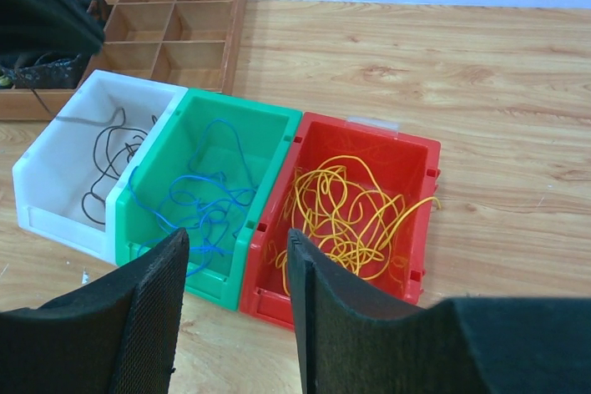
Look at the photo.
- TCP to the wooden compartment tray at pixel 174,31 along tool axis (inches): 16.2
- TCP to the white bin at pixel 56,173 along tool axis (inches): 6.9
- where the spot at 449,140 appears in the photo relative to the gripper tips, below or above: above
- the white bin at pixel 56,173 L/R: left
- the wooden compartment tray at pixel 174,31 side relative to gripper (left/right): left
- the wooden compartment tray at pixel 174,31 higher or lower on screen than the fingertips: higher
